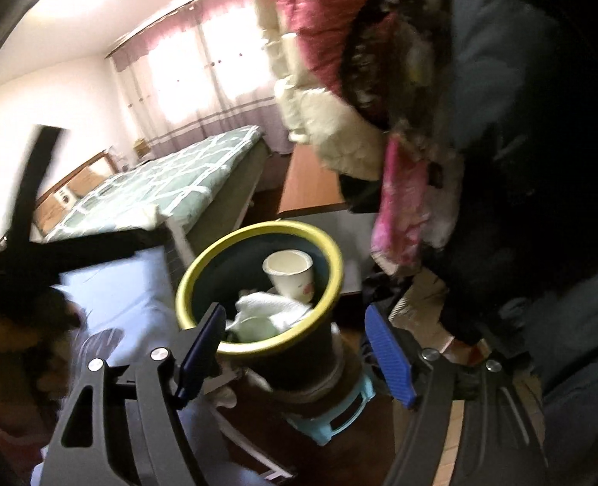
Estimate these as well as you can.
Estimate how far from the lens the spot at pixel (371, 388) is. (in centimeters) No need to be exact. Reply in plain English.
Looks like 62 cm.
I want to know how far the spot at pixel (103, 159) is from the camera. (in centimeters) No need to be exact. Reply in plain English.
Roughly 215 cm.
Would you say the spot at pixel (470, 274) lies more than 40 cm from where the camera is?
Nope.
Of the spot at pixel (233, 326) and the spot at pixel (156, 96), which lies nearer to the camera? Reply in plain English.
The spot at pixel (233, 326) is closer.
